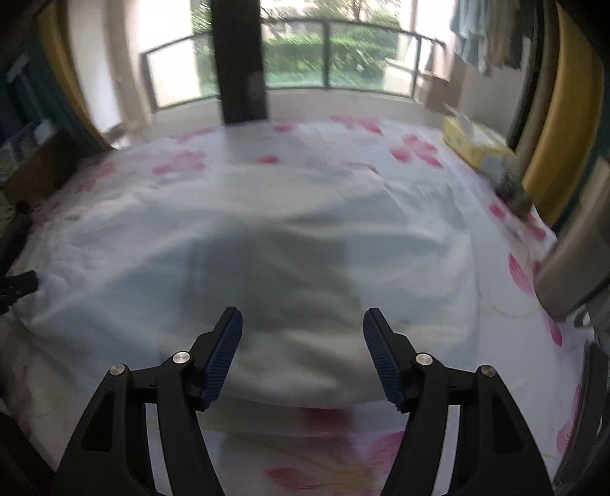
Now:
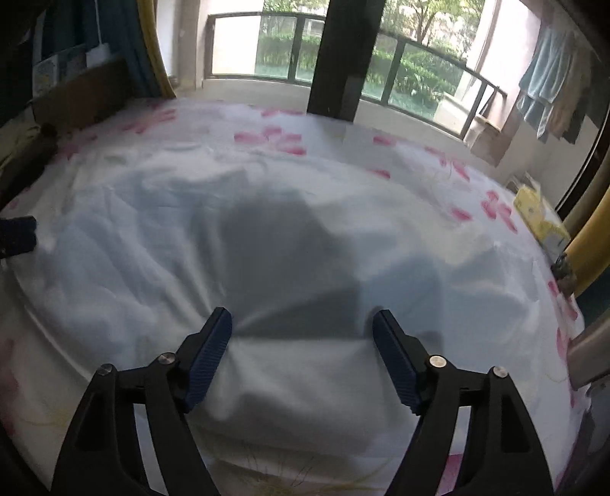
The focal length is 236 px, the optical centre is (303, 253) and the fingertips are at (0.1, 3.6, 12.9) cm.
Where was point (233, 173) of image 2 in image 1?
[143, 204]
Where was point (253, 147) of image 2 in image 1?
[164, 176]
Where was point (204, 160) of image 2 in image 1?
[127, 199]
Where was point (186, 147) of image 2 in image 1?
[118, 192]
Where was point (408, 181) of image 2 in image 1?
[296, 157]
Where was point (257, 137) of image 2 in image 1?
[169, 166]
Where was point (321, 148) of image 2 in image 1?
[220, 156]
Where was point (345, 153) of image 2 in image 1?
[238, 153]
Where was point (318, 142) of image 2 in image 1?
[218, 152]
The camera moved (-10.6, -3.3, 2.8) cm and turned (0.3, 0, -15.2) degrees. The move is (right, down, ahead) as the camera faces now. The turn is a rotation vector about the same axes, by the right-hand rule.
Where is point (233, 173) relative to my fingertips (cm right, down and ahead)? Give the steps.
Same point in image 1: (143, 204)
Lens distortion: too large to triangulate
Depth ~ 15.1 cm
Right of the camera ~ -4.8 cm
Down from the camera ~ -5.6 cm
From the fingertips = (right, down, depth) - fingertips = (-4.8, -5.6, 15.1) - (0.1, 3.6, 12.9) = (-4.9, -9.2, 2.2) cm
If I closed now, would that point be between the fingertips? no
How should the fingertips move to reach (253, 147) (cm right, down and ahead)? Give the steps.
Same point in image 1: (164, 176)
Lens distortion: too large to triangulate
Depth ~ 26.5 cm
Right of the camera ~ -6.2 cm
Down from the camera ~ -13.1 cm
From the fingertips = (right, down, depth) - fingertips = (-6.2, -13.1, 26.5) - (0.1, 3.6, 12.9) = (-6.3, -16.7, 13.6) cm
If I closed now, would that point be between the fingertips? no
